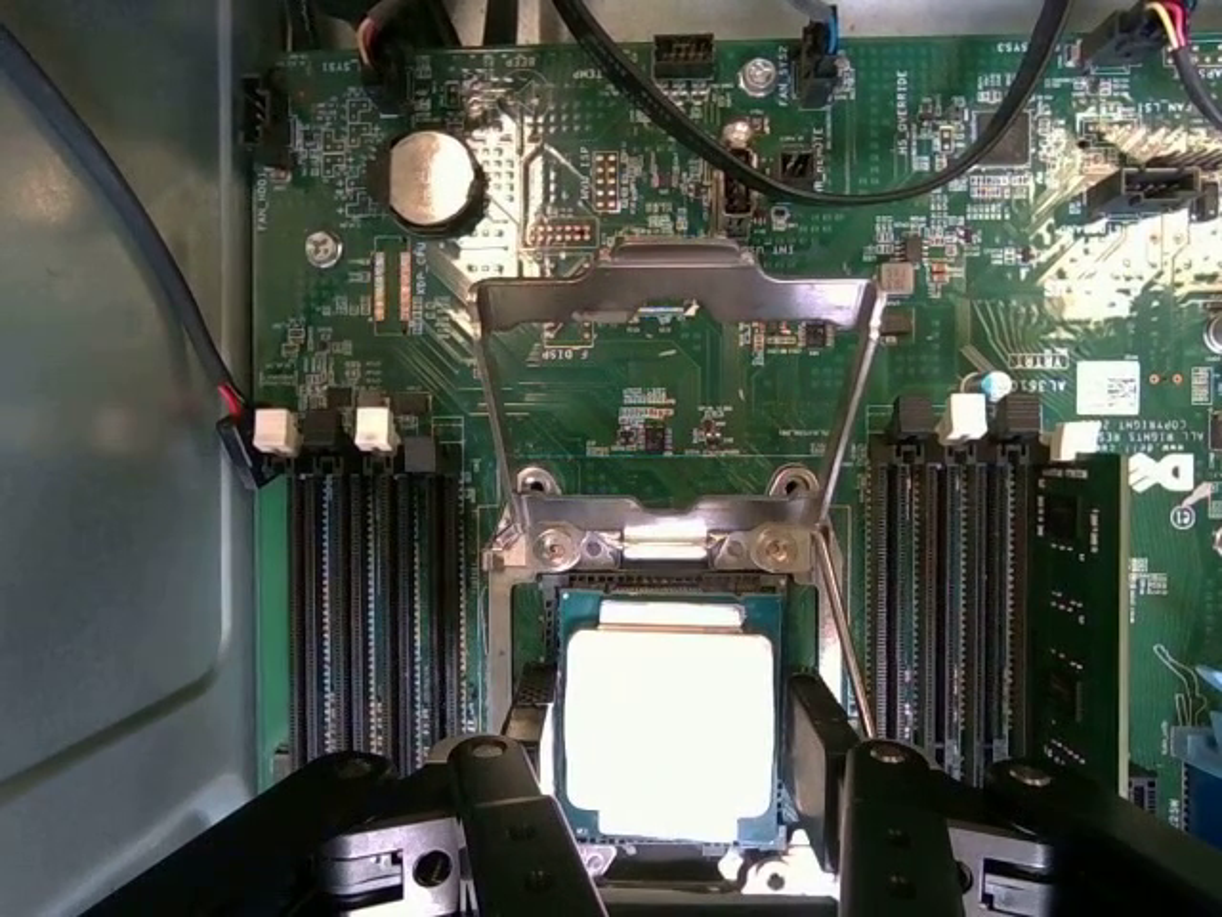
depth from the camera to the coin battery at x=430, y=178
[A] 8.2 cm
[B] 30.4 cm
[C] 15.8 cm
[C] 15.8 cm
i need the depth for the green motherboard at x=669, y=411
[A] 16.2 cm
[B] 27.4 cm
[A] 16.2 cm
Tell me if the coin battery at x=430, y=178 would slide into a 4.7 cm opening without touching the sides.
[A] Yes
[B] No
[A] Yes
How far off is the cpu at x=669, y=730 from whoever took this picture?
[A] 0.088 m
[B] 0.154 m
[B] 0.154 m
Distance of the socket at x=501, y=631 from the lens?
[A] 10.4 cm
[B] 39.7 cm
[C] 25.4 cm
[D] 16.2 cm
[D] 16.2 cm
